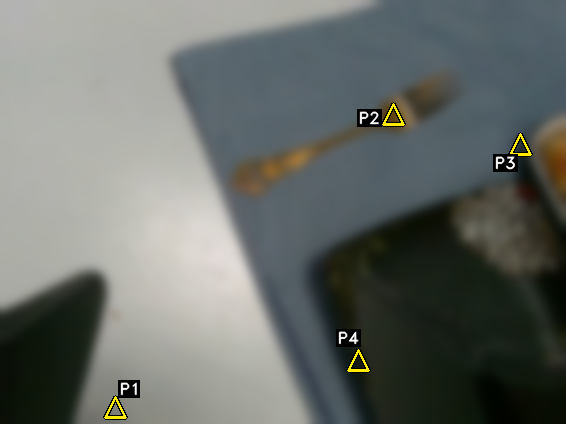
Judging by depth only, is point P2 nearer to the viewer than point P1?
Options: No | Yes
No
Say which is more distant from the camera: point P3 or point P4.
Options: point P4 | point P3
point P3
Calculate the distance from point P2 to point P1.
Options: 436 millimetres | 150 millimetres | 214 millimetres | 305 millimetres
305 millimetres
